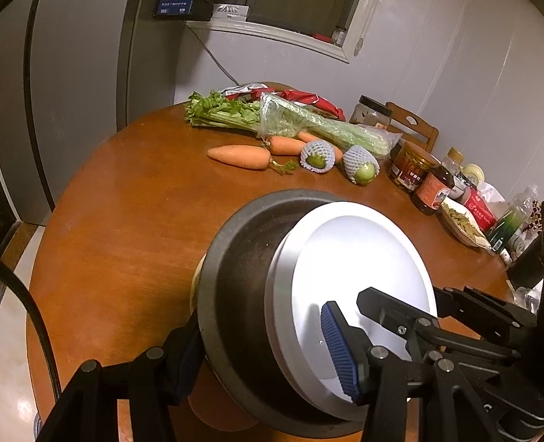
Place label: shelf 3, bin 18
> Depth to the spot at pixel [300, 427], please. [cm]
Depth: 7.5 cm.
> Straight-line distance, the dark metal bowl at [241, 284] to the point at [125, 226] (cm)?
16.3 cm
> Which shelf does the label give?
The label gives shelf 3.
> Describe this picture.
A black gripper is over a wooden table with a large dark round container and a white round item in front of it, and vegetables, jars and bottles further back.
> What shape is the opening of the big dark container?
Its opening is round.
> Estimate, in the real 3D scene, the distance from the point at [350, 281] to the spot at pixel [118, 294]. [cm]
I get 17.4 cm.
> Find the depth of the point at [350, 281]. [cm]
I'd say 14.3 cm.
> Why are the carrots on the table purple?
They aren't purple; they're orange.
